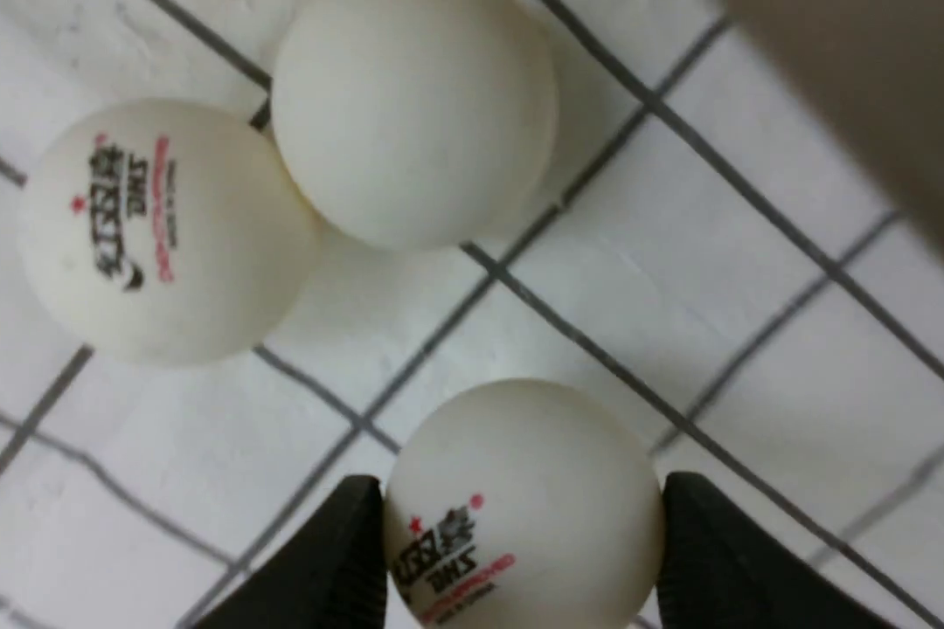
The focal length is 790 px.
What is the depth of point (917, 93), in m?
0.139
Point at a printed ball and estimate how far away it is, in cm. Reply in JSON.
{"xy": [162, 232], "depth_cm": 10.1}
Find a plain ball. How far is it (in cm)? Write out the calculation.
Pixel: (411, 123)
Edges: (273, 126), (557, 126)
Size in the image = 557 − 273 = 284 px
Physical size ≈ 4.0 cm
Depth = focal length × physical size ÷ size in the image = 790 × 4.0 ÷ 284 = 11.1 cm
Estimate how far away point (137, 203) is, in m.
0.100
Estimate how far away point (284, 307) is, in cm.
11.8
